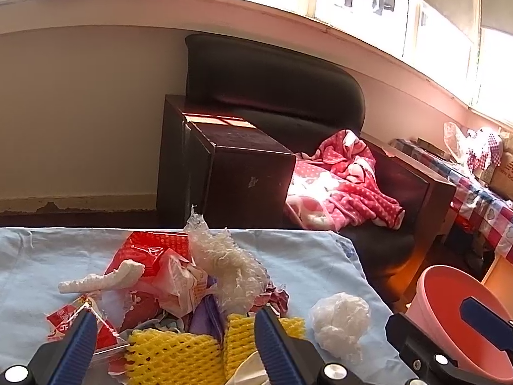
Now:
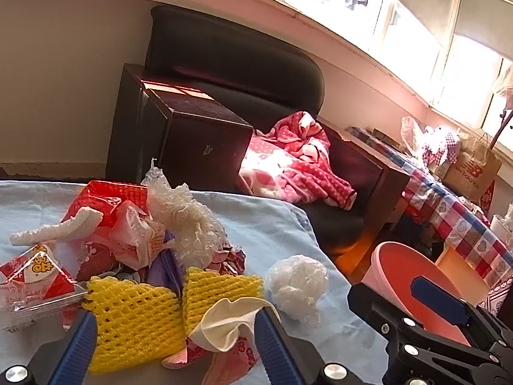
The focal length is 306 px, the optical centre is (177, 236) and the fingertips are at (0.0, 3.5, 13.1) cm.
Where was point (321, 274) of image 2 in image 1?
[363, 311]
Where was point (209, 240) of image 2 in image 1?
[250, 286]
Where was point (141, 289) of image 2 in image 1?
[182, 339]
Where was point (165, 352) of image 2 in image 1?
out of view
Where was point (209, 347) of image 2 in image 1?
out of view
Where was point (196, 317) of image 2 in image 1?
[236, 363]
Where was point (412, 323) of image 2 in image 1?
[444, 360]
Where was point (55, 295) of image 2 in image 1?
[100, 347]
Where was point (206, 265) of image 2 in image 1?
[248, 309]
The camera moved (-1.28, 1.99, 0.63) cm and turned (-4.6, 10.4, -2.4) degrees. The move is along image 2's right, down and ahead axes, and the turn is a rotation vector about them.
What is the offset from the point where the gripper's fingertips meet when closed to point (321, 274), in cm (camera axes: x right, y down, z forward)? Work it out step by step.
Match in image 1: (363, 311)
Lens distortion: too large to triangulate
Depth ≈ 26.9 cm
Right of the camera ≈ 13.8 cm
Down from the camera ≈ 3.6 cm
Offset = (right, down, depth) - fingertips = (13.8, 3.6, 26.9) - (0.0, 3.5, 13.1) = (13.8, 0.1, 13.8) cm
If I closed now, would that point be between the fingertips? no
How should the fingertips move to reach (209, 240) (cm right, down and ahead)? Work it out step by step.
Match in image 1: (250, 286)
Lens distortion: small
Without the rotation = (250, 286) rotated by (4.6, -10.4, 2.4) degrees = (191, 262)
Disparity in y = 262 - 240 = 22 px
Pixels from centre = 262 - 236 = 26 px
Depth = (focal length * move down - pixels from centre * move ahead) / disparity = (306 * 1.99 - 26 * 0.63) / 22 = (608.94 - 16.38) / 22 = 592.56 / 22 = 26.9 cm
Right of the camera = (x - centre x) * depth / focal length = (209 - 177) * 26.9 / 306 = 2.8 cm
Down from the camera = (y - centre y) * depth / focal length = (240 - 236) * 26.9 / 306 = 0.4 cm
Offset = (right, down, depth) - fingertips = (2.8, 0.4, 26.9) - (0.0, 3.5, 13.1) = (2.8, -3.1, 13.8) cm
If I closed now, would that point be between the fingertips? no
